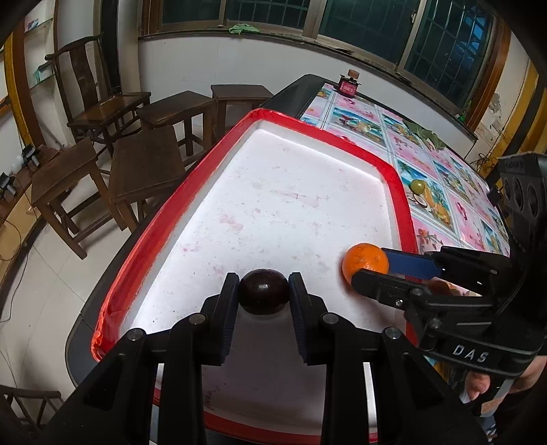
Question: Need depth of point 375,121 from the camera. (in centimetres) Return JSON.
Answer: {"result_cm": 43.8}

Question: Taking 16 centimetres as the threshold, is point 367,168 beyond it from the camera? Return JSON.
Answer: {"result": true}

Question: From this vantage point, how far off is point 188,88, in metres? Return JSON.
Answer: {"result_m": 1.370}

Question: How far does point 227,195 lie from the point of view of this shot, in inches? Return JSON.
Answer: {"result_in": 7.3}

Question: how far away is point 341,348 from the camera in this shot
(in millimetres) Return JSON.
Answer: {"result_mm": 60}

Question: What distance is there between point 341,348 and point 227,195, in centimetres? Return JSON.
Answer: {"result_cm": 15.5}

